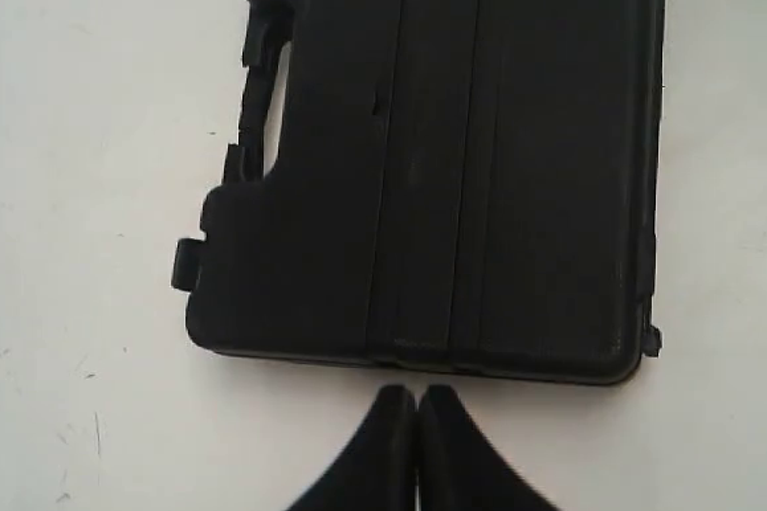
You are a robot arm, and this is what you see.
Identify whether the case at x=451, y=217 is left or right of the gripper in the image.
right

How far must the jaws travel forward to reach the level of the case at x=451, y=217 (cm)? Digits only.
17.7

